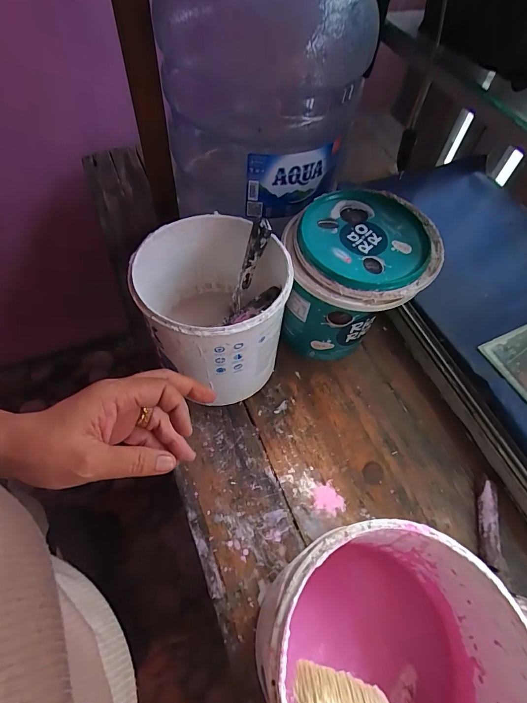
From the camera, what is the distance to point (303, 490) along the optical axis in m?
0.464

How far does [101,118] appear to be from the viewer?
1.960 feet

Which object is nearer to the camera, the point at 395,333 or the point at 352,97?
the point at 352,97

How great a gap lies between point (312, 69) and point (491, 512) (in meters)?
0.539

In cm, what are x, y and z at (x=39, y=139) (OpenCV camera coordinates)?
(-45.6, -43.1, 75.5)

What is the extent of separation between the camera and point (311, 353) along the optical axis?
549 millimetres

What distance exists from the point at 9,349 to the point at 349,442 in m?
1.017

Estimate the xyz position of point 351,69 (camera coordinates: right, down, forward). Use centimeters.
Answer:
(9.9, -31.6, 41.6)

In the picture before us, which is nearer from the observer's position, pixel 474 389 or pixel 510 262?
pixel 474 389

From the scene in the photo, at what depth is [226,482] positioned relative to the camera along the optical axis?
462 mm

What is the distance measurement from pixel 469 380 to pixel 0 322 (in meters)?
1.118

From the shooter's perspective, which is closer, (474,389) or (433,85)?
(474,389)

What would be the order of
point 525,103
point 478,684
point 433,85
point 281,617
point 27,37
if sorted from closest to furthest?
point 281,617 → point 478,684 → point 27,37 → point 433,85 → point 525,103

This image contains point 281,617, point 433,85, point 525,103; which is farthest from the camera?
point 525,103

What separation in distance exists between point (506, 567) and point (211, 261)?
1.708 feet

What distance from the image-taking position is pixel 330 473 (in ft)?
1.570

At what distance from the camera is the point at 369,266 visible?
42.7 cm

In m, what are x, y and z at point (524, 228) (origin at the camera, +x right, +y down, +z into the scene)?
(0.500, -0.235, 0.713)

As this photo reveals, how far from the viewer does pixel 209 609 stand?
0.919 m

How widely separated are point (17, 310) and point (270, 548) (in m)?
0.934

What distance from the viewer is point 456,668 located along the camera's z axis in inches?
12.42

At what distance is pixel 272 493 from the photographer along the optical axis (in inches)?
18.06

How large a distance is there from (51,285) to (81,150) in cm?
35.4
